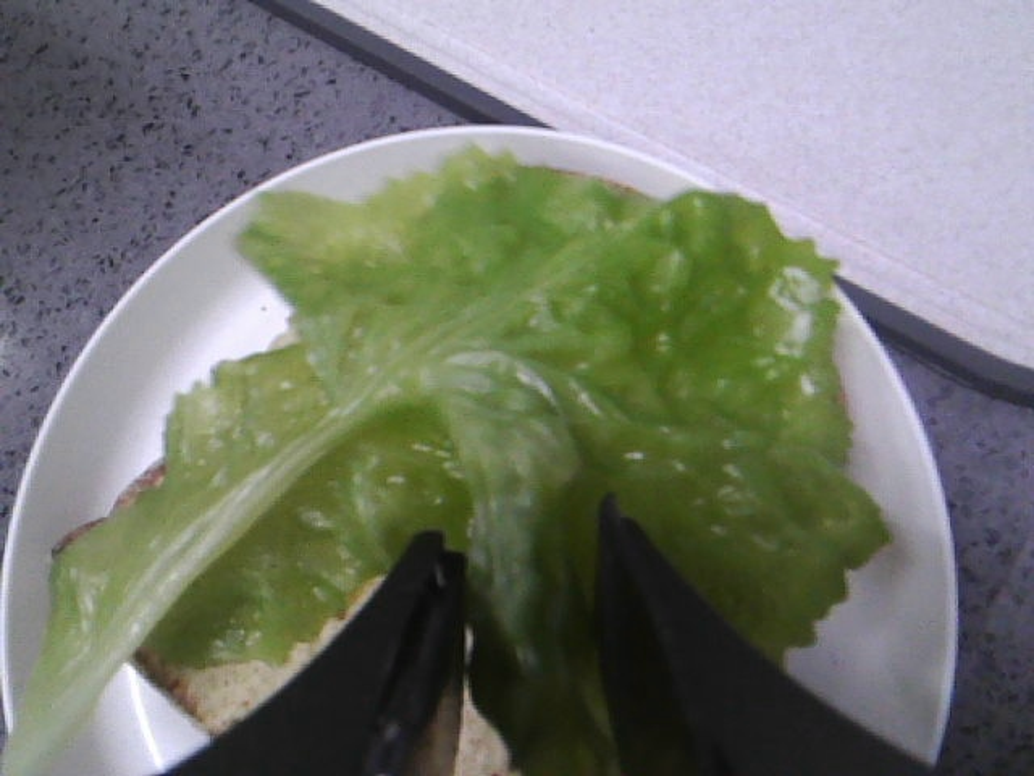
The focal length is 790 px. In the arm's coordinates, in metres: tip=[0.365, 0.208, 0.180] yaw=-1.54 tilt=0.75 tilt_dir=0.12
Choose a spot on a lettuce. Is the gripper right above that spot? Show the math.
Lettuce: at (533, 340)
Spot straight below the gripper: (532, 587)
Offset right in the image: about 0.001 m
Offset up in the image: about 0.041 m
Image right, in the arm's axes = (cos(yaw), sin(yaw)) = (cos(-1.54), sin(-1.54)) = (0.031, -1.000)
Image up, in the arm's axes = (-sin(yaw), cos(yaw)) = (1.000, 0.031)
Move = offset right * image right + offset up * image up = 0.001 * (0.031, -1.000) + 0.041 * (1.000, 0.031) = (0.041, 0.000) m
New position = tip + move = (0.365, 0.208) + (0.041, 0.000) = (0.406, 0.208) m
Length of the move = sqrt(0.041^2 + 0.000^2) = 0.041 m
Lined up (within 0.02 m)? 0.041 >= 0.02, so no
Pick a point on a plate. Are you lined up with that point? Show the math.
Plate: at (202, 307)
Spot straight below the gripper: (532, 587)
Offset right in the image: about -0.080 m
Offset up in the image: about 0.071 m
Image right, in the arm's axes = (cos(yaw), sin(yaw)) = (cos(-1.54), sin(-1.54)) = (0.031, -1.000)
Image up, in the arm's axes = (-sin(yaw), cos(yaw)) = (1.000, 0.031)
Move = offset right * image right + offset up * image up = -0.080 * (0.031, -1.000) + 0.071 * (1.000, 0.031) = (0.069, 0.082) m
New position = tip + move = (0.365, 0.208) + (0.069, 0.082) = (0.434, 0.290) m
Length of the move = sqrt(0.069^2 + 0.082^2) = 0.107 m
Lined up (within 0.02 m)? 0.107 >= 0.02, so no
